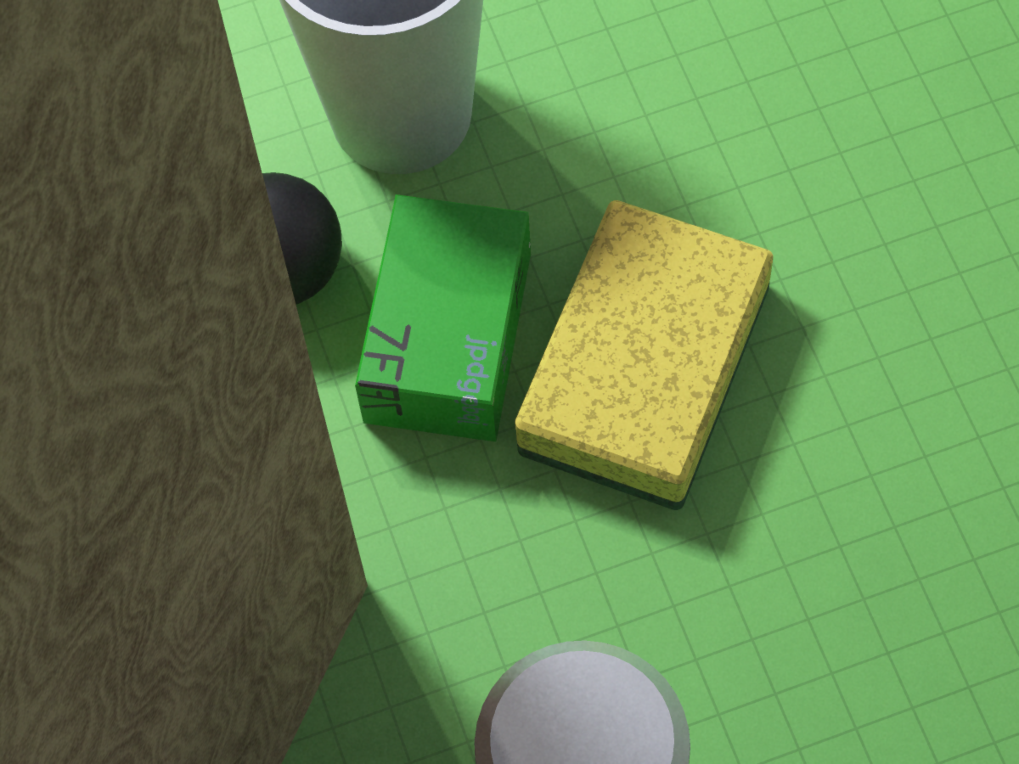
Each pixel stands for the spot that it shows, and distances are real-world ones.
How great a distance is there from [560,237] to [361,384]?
9.5 centimetres

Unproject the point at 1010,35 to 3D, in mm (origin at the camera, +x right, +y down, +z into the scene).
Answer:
(171, -118, 829)

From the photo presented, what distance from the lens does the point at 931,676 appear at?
735 millimetres

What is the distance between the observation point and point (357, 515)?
0.76 metres

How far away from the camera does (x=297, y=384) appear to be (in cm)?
60.1

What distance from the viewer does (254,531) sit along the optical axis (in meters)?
0.61

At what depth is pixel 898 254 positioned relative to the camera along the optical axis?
79.5cm

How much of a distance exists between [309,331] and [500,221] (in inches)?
2.91

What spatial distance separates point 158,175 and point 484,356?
0.30 m

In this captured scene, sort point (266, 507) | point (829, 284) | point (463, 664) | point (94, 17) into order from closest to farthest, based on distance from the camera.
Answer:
point (94, 17) < point (266, 507) < point (463, 664) < point (829, 284)

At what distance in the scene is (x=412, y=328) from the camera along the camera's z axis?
2.480 ft

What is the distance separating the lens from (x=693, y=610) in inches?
29.39

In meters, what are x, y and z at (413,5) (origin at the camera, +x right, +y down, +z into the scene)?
(-0.032, -0.125, 0.806)

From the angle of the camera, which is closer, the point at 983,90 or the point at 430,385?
the point at 430,385

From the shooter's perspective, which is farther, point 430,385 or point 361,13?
point 361,13

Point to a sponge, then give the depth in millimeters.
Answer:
(644, 354), 756 millimeters

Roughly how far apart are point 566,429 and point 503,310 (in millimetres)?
43

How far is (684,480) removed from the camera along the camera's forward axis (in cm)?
74.0
